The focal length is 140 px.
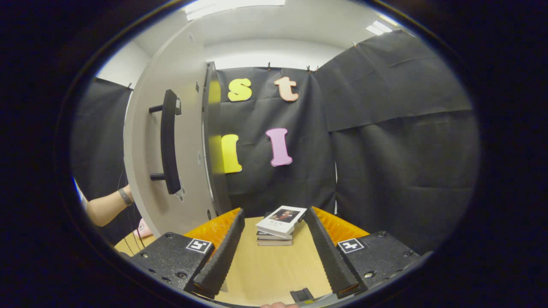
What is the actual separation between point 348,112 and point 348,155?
0.383 feet

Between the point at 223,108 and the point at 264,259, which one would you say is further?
the point at 223,108

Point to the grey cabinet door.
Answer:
(171, 140)

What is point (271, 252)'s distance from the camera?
187 millimetres

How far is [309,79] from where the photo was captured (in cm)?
36.4

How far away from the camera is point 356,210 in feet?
0.95

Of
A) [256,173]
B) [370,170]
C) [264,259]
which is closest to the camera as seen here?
[264,259]

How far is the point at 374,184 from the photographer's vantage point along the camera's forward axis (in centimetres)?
23.9

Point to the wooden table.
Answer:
[274,265]

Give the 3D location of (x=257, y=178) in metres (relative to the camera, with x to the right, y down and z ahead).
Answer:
(-0.046, 0.061, 0.349)

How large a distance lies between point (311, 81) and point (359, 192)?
1.280ft

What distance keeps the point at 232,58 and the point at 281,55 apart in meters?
0.18

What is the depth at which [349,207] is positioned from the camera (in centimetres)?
31.6

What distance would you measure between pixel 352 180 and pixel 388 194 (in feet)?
0.36

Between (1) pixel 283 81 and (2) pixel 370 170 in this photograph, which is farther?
(1) pixel 283 81

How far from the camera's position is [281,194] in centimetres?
35.8

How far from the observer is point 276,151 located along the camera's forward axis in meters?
0.34

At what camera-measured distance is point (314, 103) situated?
13.92 inches

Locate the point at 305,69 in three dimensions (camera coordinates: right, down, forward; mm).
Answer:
(106, -348, 377)
